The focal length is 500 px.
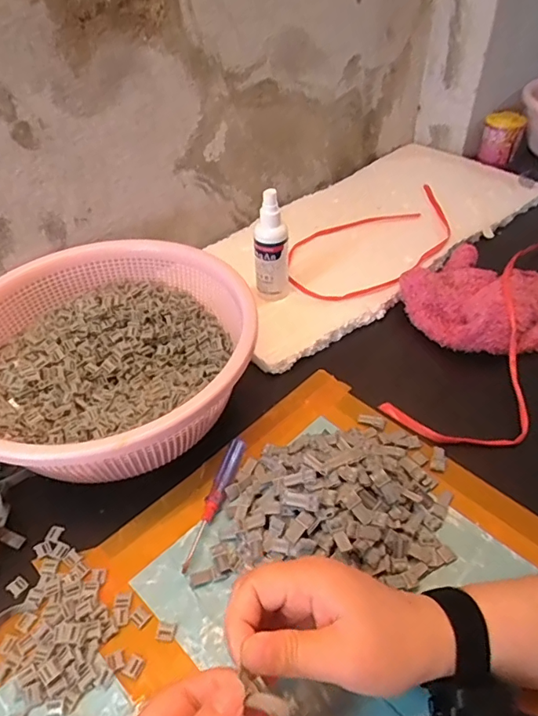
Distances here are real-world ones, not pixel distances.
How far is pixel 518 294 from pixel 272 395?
280mm

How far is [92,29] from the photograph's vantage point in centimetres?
45.6

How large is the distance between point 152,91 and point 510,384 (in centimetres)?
47.3

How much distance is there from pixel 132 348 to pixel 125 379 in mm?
34

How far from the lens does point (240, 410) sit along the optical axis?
547 millimetres

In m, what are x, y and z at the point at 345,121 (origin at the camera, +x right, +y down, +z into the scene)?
(0.111, -0.345, 0.727)

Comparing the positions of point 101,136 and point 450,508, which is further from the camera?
point 101,136

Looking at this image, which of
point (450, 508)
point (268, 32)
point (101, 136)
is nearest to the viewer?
point (450, 508)

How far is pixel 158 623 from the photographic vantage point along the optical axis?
0.361 meters

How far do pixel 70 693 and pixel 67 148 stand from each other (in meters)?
0.464

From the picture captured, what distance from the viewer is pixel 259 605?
10.84 inches

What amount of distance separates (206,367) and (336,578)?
0.263m

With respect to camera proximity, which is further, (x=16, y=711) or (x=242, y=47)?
(x=242, y=47)

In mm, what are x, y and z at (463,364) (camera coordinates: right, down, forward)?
(207, 7, 534)

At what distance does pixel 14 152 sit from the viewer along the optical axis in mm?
464

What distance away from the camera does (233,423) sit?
54.7 cm

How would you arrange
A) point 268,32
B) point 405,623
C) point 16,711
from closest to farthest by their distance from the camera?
point 405,623 → point 16,711 → point 268,32

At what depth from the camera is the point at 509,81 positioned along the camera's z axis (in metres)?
0.677

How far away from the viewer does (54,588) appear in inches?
14.87

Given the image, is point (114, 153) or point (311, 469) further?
point (114, 153)

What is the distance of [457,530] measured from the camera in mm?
402

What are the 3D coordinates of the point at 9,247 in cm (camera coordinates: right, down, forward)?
(-26.1, -11.1, 50.5)

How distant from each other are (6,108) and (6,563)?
0.386 m
